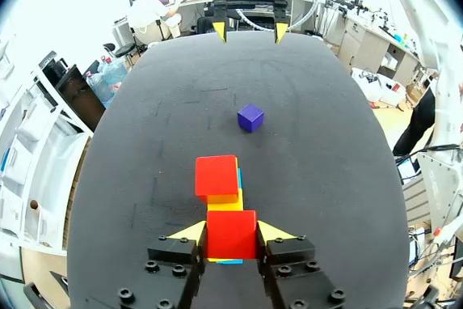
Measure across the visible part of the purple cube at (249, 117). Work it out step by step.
Physical span ≈ 4.3 cm
Edge pixels: (240, 127), (259, 108)
Span in the image = √((259 - 240)² + (127 - 108)²) = 27 px
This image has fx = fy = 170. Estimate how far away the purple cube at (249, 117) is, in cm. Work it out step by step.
Depth = focal length · physical span / span in the image = 170 · 4.3 / 27 = 27.1 cm
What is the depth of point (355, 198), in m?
0.214
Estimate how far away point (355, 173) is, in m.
0.233
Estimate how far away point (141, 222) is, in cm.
22.1
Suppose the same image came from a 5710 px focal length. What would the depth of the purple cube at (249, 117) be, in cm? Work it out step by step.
Depth = focal length · physical span / span in the image = 5710 · 4.3 / 27 = 909.4 cm
